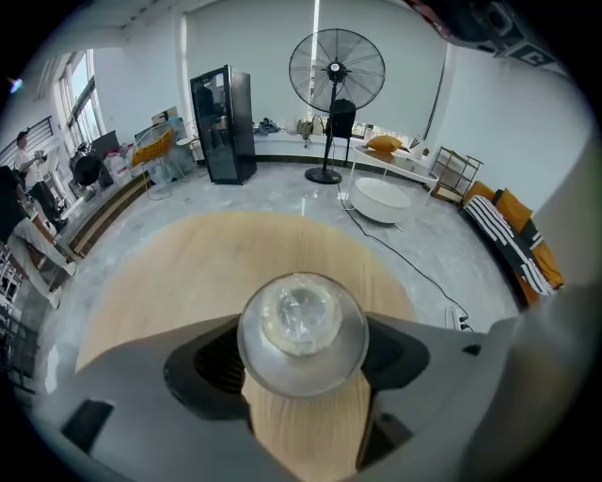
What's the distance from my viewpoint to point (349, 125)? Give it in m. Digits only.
1.41
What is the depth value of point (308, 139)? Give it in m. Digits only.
1.58
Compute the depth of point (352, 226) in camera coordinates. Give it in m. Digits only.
0.97
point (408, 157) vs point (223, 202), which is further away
point (408, 157)
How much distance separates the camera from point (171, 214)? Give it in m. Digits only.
1.02
